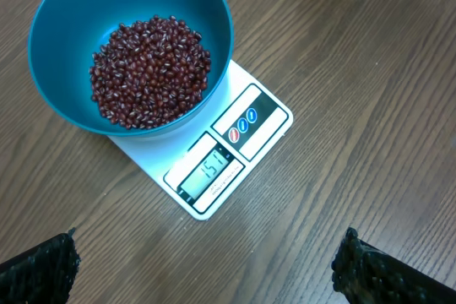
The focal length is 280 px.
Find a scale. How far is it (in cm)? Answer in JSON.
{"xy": [198, 159], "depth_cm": 28.2}
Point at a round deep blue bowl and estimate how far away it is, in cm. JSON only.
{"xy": [73, 24], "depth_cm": 25.6}
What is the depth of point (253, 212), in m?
0.289
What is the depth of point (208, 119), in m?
0.288
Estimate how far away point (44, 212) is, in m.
0.292
